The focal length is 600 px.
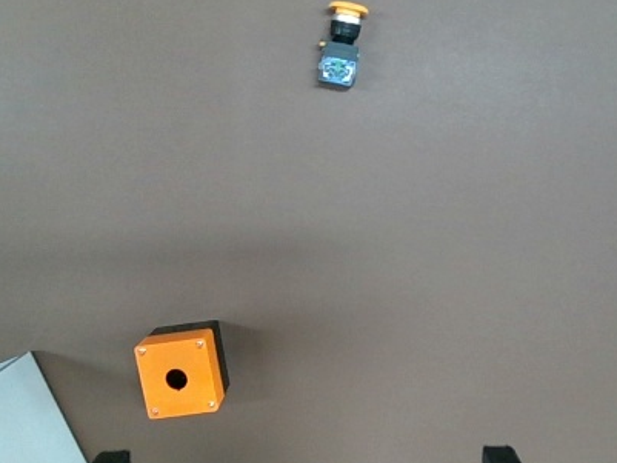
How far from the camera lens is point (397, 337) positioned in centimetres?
63.6

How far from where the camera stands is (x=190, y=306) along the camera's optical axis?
0.646 metres

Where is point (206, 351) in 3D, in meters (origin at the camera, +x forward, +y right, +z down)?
(0.585, -0.098, 0.117)

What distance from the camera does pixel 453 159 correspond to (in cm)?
60.5

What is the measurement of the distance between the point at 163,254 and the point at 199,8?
0.830 feet

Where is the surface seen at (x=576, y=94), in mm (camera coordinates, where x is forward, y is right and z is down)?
(586, 271, -139)

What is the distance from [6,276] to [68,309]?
0.074 m

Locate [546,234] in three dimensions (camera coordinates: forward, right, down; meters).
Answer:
(0.609, 0.250, 0.003)

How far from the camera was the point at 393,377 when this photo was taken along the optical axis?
25.29 inches

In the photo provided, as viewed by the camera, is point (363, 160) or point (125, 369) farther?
point (125, 369)

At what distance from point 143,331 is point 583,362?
47.9cm

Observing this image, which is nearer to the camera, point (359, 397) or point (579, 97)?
point (579, 97)

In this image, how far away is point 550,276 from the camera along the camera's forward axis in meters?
0.614

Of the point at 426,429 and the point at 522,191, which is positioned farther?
the point at 426,429

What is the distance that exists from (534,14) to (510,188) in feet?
0.569

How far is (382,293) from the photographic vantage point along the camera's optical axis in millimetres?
630

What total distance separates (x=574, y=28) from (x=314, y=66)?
0.859ft

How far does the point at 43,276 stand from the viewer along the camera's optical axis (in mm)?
651

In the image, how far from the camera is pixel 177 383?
599 millimetres

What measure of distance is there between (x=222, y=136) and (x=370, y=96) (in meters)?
0.156

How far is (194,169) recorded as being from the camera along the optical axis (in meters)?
0.625
